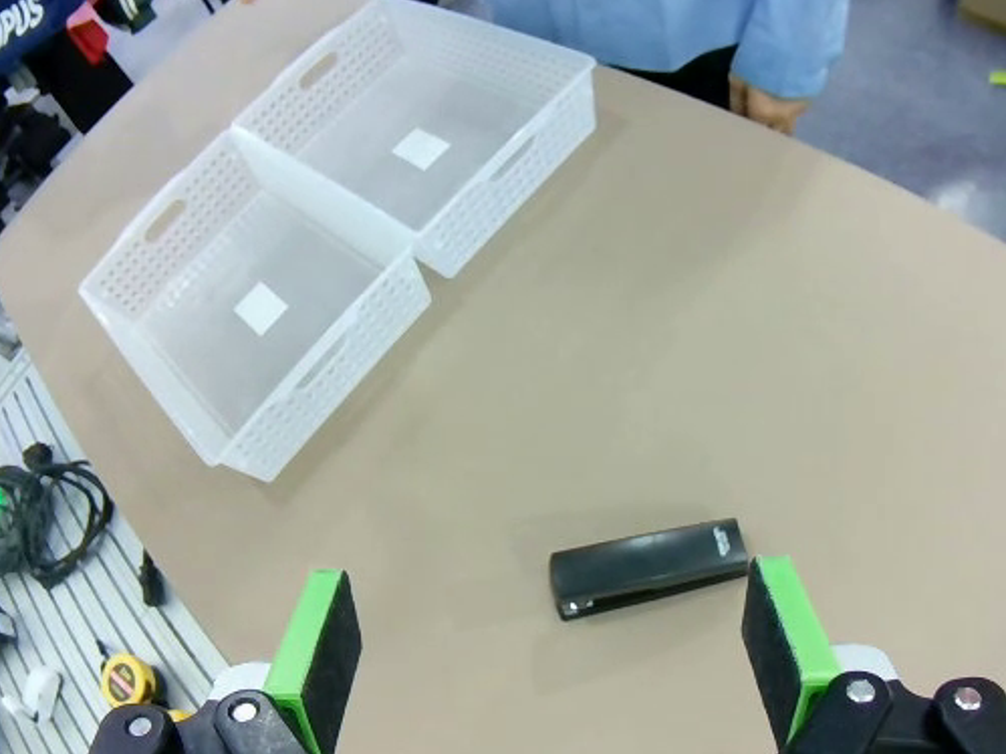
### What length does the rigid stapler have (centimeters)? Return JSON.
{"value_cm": 11.4}

